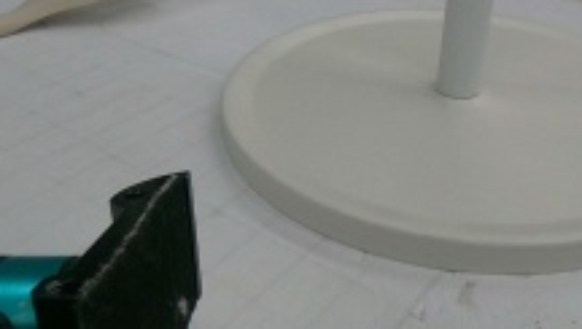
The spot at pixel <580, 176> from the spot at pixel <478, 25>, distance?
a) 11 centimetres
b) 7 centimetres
b) 7 centimetres
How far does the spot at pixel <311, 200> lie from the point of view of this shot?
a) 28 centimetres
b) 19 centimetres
b) 19 centimetres
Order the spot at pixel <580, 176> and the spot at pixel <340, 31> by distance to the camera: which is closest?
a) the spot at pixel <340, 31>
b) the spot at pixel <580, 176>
b) the spot at pixel <580, 176>
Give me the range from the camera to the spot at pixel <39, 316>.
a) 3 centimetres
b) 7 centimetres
b) 7 centimetres
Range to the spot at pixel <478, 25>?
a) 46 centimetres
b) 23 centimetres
b) 23 centimetres
